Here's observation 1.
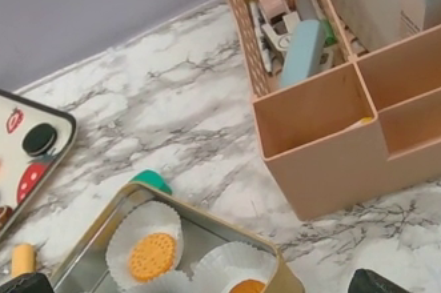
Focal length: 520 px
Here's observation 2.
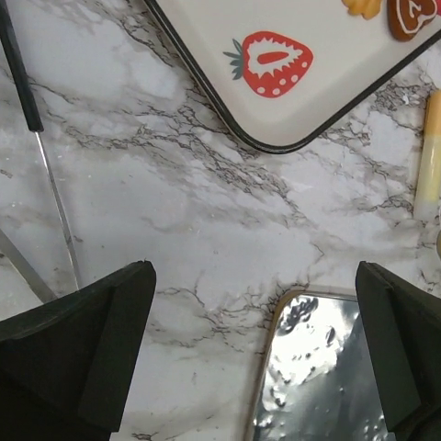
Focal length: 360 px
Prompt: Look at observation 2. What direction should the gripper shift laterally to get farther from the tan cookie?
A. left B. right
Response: A

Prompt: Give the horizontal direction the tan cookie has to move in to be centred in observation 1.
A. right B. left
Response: A

